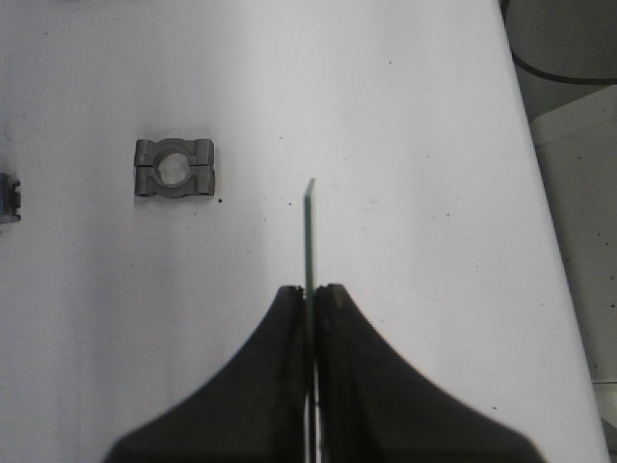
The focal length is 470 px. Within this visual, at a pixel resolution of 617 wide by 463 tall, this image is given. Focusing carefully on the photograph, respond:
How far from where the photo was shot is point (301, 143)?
12.80 inches

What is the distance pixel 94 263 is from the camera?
318mm

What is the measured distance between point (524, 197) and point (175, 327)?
0.785 ft

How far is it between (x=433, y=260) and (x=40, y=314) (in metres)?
0.259

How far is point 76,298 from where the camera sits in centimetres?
31.4

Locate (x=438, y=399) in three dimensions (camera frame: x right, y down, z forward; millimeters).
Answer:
(19, 28, 70)

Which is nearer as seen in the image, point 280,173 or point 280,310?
point 280,310

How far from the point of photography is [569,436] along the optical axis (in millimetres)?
276

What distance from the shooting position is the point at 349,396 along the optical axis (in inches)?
3.04

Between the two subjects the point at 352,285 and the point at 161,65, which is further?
the point at 161,65

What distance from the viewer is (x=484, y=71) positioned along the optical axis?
32.5 cm

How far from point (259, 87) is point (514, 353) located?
0.789 ft

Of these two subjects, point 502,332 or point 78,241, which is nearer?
point 502,332

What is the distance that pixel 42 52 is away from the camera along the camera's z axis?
355mm

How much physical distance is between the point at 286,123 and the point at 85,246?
16.0cm

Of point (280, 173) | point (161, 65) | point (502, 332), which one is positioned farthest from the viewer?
point (161, 65)

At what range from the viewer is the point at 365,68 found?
1.092 feet

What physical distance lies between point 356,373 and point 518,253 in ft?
0.828

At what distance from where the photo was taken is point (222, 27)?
34.8 centimetres

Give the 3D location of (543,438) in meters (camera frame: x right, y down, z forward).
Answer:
(0.136, 0.133, 0.277)

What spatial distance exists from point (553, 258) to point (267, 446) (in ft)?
0.944

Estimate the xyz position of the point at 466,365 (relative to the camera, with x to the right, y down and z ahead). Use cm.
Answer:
(9.5, 9.4, 28.8)

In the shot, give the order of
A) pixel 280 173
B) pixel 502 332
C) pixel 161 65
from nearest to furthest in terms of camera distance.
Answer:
pixel 502 332 < pixel 280 173 < pixel 161 65
